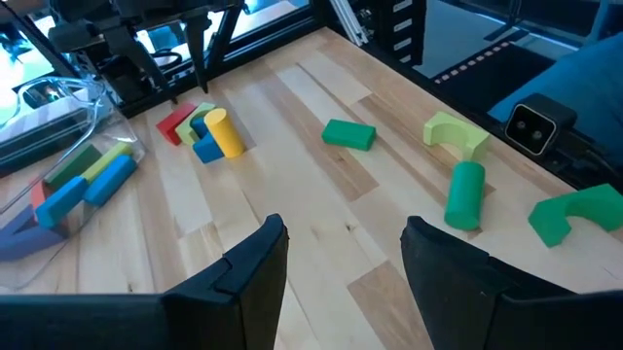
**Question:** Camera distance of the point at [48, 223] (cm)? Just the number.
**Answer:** 35.3

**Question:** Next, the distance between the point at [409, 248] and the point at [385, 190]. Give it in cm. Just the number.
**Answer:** 24.2

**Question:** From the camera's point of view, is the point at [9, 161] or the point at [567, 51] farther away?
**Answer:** point at [567, 51]

